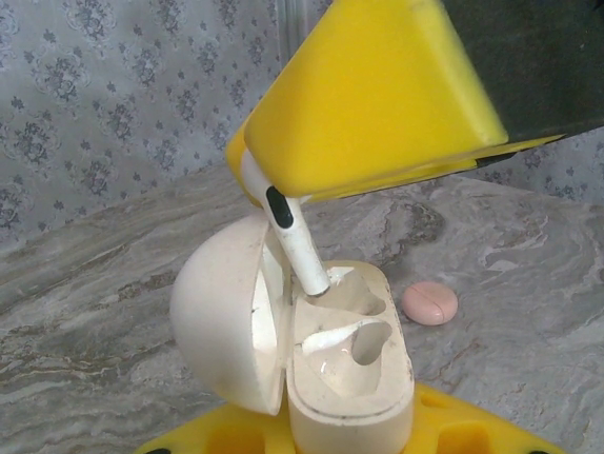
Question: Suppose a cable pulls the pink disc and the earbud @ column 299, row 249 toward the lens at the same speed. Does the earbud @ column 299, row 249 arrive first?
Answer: Yes

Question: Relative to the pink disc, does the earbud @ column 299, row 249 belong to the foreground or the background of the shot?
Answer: The foreground

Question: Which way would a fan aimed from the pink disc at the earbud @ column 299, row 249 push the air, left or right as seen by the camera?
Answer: Left

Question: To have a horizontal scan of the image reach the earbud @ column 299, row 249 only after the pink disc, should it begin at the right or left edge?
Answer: Right

